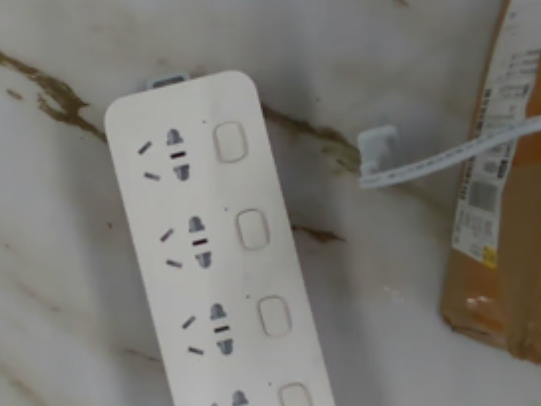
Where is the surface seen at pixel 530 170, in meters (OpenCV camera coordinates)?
(0.096, -0.012, 0.354)

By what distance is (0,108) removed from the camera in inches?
17.30

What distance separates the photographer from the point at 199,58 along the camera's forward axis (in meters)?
0.455

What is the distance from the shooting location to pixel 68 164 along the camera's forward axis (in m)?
0.444

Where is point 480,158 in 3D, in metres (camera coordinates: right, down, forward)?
(0.094, -0.020, 0.425)

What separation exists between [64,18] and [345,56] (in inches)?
5.61

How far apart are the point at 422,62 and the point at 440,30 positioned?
0.060 feet

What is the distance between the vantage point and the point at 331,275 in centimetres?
46.3

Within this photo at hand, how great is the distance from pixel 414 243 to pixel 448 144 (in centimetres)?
5.3

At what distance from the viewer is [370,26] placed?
468mm

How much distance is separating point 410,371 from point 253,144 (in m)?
0.144

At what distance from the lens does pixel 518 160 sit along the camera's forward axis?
1.216 ft

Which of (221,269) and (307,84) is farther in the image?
(307,84)

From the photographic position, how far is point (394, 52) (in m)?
0.470

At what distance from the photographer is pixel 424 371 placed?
1.541 ft

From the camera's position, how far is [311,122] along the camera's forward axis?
46.3cm

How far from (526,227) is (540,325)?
39mm

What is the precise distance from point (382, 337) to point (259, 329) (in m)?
0.073

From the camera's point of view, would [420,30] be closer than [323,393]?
No

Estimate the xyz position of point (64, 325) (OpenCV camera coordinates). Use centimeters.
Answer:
(-10.3, 6.2, 44.3)
